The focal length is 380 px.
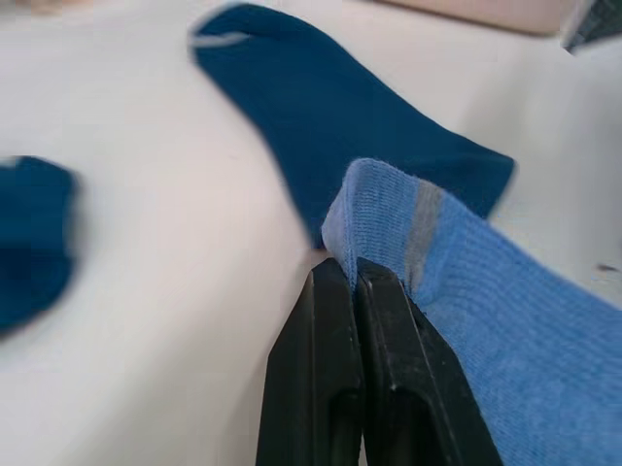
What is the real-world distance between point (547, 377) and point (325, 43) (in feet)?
0.680

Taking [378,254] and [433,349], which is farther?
[378,254]

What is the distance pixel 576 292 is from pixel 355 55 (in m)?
0.187

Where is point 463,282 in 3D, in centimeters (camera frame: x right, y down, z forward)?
(4.5, 1.5, 11.2)

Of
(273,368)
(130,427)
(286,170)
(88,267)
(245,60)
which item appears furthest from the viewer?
(245,60)

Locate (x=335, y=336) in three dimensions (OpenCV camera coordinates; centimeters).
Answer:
(0.4, 1.7, 6.2)

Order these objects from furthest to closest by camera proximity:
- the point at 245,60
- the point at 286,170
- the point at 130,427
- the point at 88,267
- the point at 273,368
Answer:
the point at 245,60, the point at 286,170, the point at 88,267, the point at 130,427, the point at 273,368

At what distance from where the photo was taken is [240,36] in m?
0.238

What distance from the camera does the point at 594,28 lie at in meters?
0.107

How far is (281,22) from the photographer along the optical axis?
0.238 m

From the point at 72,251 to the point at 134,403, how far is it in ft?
0.198

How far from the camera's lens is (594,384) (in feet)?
0.308

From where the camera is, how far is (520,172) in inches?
6.64

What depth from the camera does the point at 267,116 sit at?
0.615 ft

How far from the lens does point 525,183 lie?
0.536 feet

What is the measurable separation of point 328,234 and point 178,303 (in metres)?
0.052

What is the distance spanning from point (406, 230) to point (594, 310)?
5.6cm

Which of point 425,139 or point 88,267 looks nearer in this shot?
point 88,267

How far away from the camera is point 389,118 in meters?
0.187

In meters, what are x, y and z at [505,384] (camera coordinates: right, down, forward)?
(0.049, 0.038, 0.095)

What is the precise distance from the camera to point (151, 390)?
102mm

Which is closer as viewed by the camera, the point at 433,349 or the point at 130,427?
the point at 433,349

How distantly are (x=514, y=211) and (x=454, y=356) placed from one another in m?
0.107
